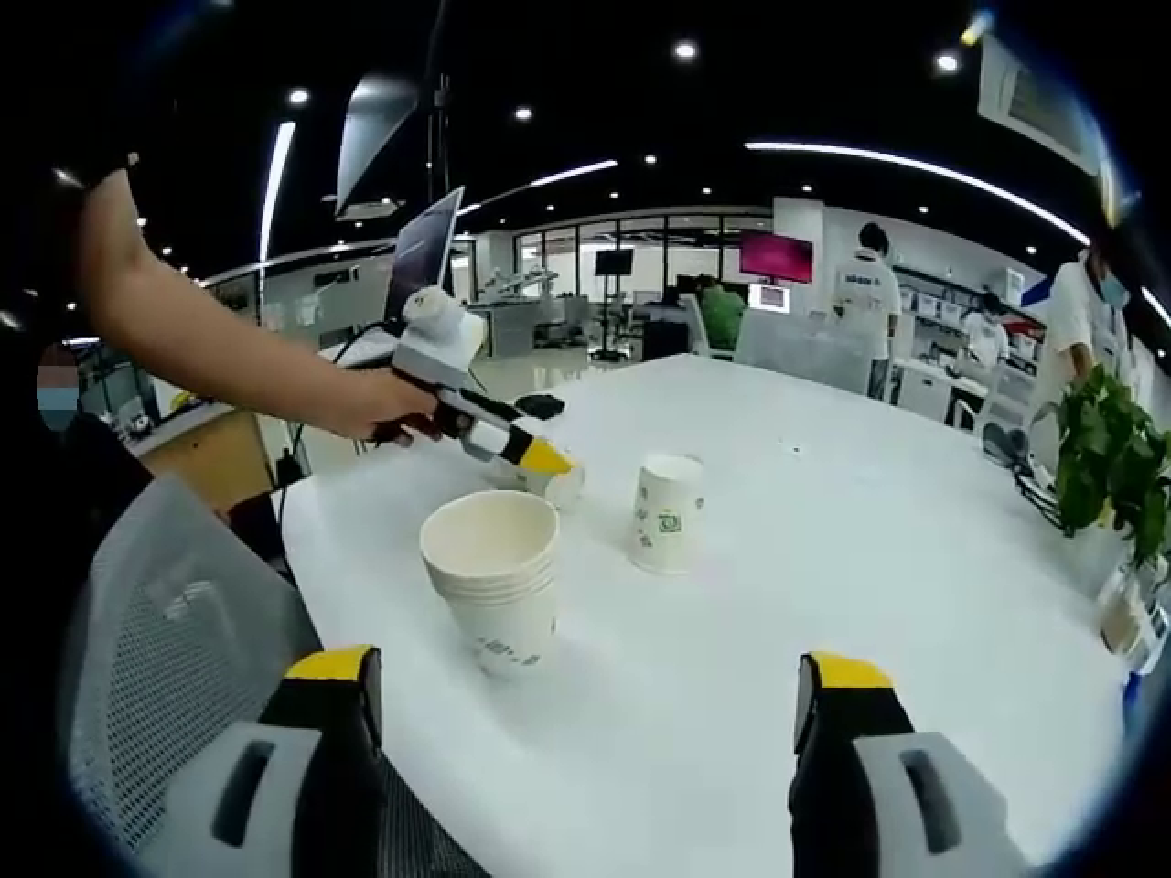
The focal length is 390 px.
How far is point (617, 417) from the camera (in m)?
0.65
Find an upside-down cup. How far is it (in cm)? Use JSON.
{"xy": [668, 513], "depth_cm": 28.8}
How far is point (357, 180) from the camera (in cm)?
46.3
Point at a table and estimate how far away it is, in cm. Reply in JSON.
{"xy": [860, 549], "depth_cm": 31.8}
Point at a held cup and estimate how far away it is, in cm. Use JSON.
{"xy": [555, 485], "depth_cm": 37.6}
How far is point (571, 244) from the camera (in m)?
5.11
